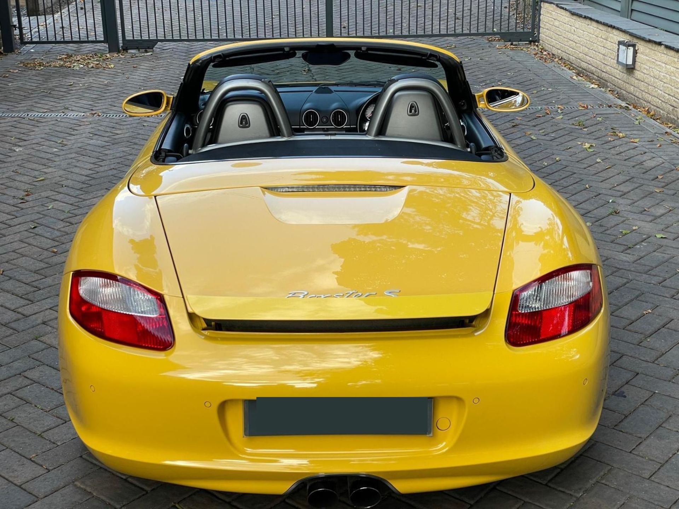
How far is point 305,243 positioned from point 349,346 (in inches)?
14.5

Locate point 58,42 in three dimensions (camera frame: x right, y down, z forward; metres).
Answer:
(-4.50, -3.40, 13.32)

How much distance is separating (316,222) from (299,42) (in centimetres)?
175

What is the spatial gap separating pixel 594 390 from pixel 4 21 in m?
12.3

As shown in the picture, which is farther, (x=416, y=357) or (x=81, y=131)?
(x=81, y=131)

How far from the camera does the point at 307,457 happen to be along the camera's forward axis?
235cm

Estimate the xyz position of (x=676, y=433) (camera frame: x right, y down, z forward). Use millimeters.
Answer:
(1341, 711, 3301)

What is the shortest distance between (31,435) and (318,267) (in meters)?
1.61

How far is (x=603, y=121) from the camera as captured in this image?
8875mm

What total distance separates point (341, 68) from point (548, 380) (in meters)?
2.83

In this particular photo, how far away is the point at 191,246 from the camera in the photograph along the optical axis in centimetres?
254

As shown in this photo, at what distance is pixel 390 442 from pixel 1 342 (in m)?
2.55

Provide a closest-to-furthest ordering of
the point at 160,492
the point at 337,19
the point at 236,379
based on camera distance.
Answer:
the point at 236,379 < the point at 160,492 < the point at 337,19

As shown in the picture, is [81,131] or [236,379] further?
[81,131]

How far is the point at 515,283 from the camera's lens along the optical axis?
2.45 metres

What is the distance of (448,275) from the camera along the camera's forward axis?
2424 mm

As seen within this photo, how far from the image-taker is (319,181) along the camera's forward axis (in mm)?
2824

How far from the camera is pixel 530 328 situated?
2.43 metres

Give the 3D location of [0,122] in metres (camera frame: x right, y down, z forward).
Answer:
(-3.62, -1.41, 8.85)

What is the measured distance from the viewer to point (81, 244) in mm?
2771

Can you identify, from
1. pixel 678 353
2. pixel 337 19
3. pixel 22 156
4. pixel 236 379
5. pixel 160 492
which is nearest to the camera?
pixel 236 379

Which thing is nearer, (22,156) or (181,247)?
(181,247)

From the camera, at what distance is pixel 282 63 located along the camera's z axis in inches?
180
